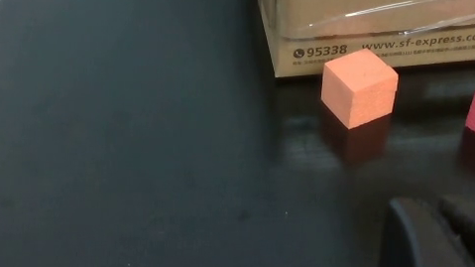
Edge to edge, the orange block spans 55mm.
